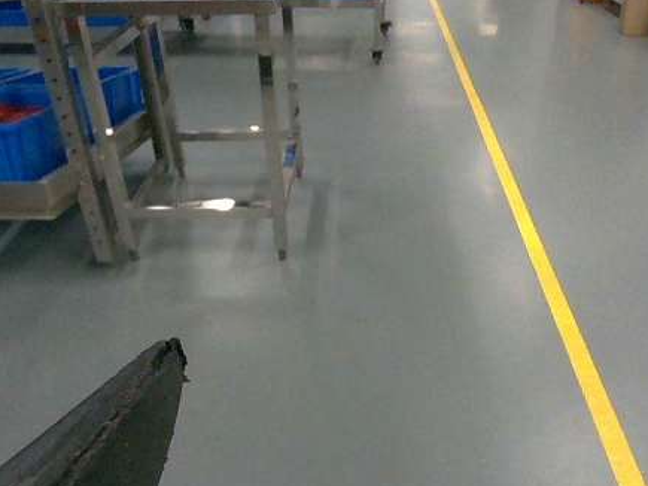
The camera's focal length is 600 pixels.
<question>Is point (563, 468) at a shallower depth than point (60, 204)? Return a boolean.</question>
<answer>true</answer>
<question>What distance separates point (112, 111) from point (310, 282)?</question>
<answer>It comes to 0.98 m.</answer>
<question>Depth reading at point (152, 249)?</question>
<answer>1.96 m.</answer>
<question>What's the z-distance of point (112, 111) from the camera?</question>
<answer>2.14 m or so.</answer>
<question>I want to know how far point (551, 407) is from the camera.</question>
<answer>1.34 m.</answer>
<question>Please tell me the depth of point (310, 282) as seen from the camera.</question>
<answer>I'd estimate 1.78 m.</answer>
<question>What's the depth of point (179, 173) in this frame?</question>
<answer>Around 2.38 m.</answer>
